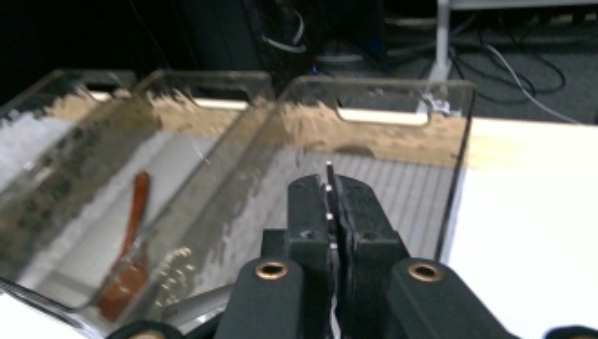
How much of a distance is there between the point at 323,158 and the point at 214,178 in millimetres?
119

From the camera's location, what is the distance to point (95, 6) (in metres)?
1.310

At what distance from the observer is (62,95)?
0.527 m

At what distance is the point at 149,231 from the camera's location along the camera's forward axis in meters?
0.263

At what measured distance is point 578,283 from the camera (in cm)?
25.6

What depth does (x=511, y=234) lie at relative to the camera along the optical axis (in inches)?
11.45

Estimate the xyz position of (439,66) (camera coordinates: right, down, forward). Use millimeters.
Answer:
(590, -435, 1687)

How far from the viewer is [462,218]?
12.16 inches

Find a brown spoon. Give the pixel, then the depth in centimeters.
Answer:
(129,260), 24.9 centimeters

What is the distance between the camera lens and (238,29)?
1477mm

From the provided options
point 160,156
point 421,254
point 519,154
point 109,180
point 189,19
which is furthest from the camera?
point 189,19

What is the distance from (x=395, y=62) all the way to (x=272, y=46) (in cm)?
57.3

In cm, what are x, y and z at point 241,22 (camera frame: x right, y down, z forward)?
(-21.2, -54.1, 145.5)

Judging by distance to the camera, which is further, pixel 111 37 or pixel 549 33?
pixel 549 33

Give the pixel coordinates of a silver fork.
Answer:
(202, 305)

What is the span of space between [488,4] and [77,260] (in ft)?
5.581

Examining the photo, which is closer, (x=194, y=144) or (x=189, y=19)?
(x=194, y=144)

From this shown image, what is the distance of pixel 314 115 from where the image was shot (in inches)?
15.12

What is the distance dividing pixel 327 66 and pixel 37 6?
1.096 metres
